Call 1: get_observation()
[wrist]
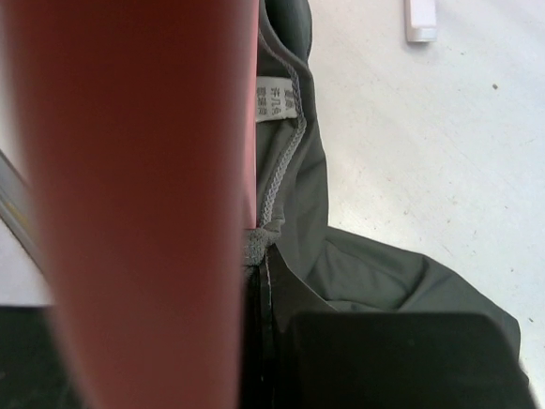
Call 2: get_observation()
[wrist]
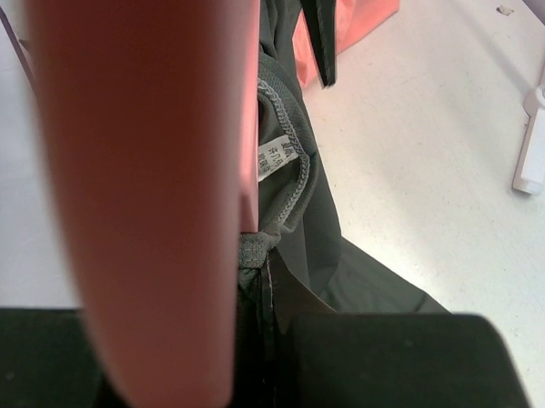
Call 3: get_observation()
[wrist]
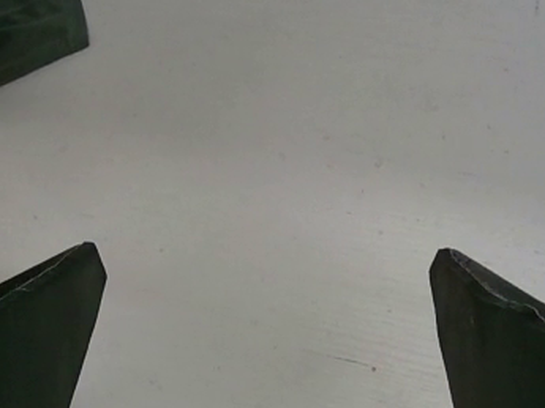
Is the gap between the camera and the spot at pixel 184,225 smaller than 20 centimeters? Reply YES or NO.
NO
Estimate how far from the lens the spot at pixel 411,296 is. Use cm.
36 centimeters
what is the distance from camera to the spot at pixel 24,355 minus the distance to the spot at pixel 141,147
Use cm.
-33 centimeters
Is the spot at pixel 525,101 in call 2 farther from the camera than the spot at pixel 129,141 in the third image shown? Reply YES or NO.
YES
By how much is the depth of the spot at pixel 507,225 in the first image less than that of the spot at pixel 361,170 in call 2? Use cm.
11 centimeters
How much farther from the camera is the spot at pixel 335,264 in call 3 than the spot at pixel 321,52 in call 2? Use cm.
21 centimeters
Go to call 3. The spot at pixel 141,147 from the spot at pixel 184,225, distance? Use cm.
7 centimeters
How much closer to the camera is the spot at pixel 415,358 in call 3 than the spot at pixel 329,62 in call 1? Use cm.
9 centimeters
